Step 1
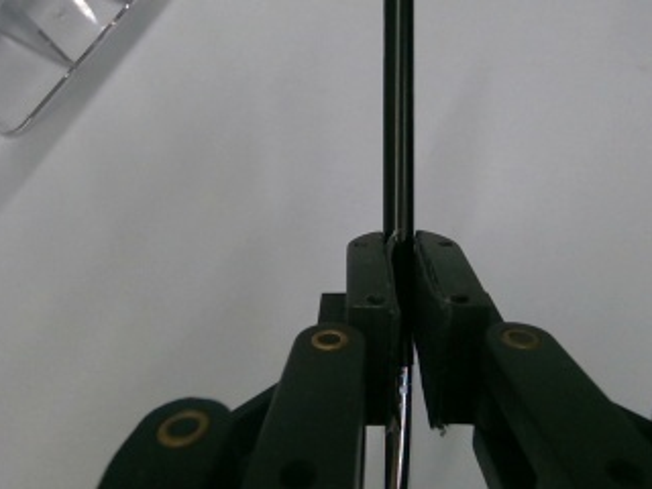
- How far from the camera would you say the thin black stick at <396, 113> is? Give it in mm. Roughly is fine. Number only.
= 89
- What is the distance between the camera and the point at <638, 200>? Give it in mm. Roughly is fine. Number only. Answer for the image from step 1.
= 167
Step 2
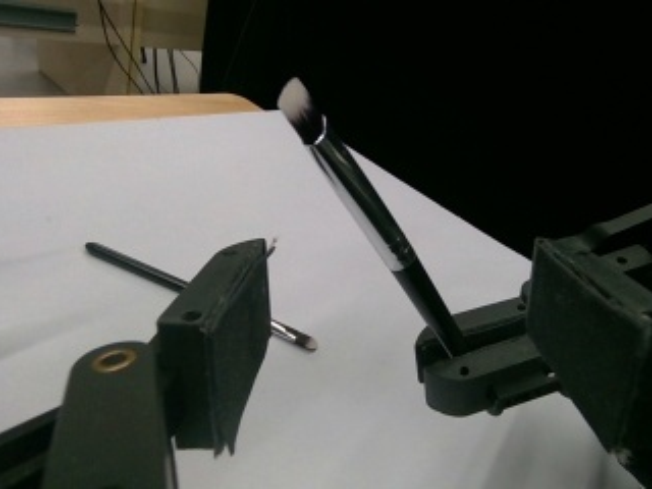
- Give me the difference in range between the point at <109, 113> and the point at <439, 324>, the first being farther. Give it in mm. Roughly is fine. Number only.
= 359
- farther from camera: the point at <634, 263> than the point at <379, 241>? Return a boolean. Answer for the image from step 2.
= True
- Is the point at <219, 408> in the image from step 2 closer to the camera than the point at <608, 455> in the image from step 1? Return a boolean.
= False
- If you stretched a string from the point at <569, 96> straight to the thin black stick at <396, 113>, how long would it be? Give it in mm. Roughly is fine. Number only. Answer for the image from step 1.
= 135
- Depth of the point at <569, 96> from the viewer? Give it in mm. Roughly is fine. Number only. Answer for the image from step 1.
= 183
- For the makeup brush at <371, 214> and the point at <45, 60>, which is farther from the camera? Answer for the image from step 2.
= point at <45, 60>
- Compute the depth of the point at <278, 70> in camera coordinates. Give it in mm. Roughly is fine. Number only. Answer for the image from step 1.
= 203
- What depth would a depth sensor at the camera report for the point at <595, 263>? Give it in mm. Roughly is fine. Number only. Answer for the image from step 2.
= 80
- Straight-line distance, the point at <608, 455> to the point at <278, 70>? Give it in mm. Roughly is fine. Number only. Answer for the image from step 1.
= 194
